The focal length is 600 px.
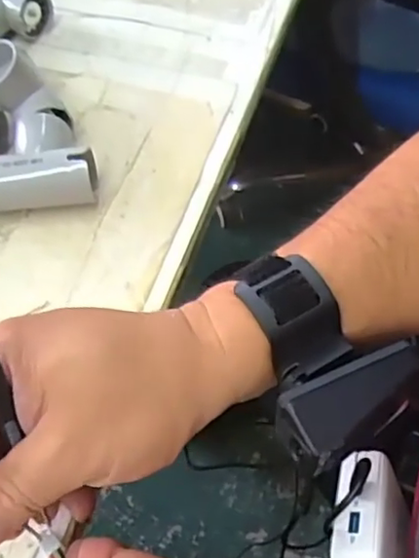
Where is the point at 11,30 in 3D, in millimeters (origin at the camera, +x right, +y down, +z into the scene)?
(-151, -188, 470)

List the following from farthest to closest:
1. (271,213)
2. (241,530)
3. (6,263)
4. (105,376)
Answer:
(271,213) > (241,530) > (6,263) > (105,376)

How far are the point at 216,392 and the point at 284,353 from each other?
0.109 feet

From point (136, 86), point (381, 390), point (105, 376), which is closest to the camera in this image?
point (105, 376)

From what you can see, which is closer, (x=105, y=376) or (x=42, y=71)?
(x=105, y=376)

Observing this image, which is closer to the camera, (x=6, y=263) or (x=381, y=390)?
(x=381, y=390)

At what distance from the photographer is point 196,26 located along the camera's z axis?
18.86 inches

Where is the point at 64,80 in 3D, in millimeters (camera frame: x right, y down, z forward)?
(-105, -144, 447)

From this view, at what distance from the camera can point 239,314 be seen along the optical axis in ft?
0.818

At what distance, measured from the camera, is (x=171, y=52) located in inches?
18.19

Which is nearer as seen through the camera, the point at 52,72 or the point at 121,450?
the point at 121,450

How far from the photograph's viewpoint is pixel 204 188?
1.284ft

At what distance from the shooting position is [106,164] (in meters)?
0.406

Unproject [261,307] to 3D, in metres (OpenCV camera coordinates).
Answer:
(0.022, 0.012, 0.250)

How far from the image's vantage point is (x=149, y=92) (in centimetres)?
43.6

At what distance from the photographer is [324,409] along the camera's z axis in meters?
0.240

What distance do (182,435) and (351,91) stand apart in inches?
26.19

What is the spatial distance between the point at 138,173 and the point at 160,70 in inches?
3.92

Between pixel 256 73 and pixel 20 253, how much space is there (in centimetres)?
21.6

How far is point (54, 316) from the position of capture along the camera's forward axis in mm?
248

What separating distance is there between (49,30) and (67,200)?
0.179 meters

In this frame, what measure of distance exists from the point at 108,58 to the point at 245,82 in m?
0.105

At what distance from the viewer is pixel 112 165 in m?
0.406
